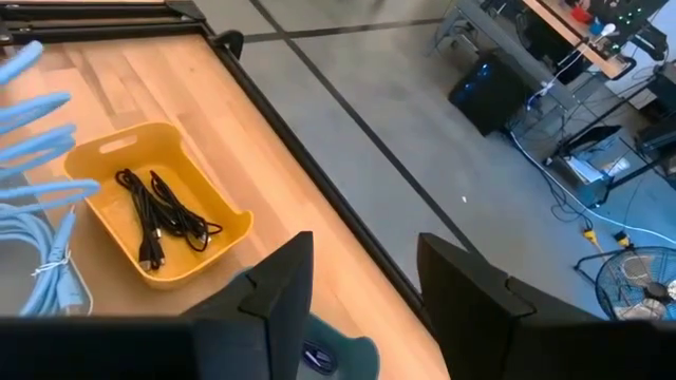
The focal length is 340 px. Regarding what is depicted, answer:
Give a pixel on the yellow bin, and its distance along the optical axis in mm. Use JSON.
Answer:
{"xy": [158, 211], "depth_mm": 452}

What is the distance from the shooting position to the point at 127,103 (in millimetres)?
545

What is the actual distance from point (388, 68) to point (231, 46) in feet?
7.05

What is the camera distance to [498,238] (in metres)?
2.10

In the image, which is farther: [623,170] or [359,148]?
[623,170]

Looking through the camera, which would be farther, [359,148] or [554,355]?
[359,148]

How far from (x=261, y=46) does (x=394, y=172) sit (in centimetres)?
115.5

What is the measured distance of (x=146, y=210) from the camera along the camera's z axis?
17.56 inches

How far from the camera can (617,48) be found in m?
2.29

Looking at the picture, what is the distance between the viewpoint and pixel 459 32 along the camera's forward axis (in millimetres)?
3017

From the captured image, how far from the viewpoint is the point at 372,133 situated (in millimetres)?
2147

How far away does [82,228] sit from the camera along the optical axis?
423 millimetres

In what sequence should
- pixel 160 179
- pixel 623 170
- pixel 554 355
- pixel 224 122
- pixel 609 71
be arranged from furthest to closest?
pixel 623 170, pixel 609 71, pixel 224 122, pixel 160 179, pixel 554 355

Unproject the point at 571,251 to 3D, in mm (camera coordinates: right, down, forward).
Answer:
(1617, 433, 2331)

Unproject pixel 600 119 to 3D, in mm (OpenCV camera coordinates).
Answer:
(2086, -544, 2680)

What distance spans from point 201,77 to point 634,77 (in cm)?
303.1

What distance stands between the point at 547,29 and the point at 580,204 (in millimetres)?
1372

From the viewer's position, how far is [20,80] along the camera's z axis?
0.49 m
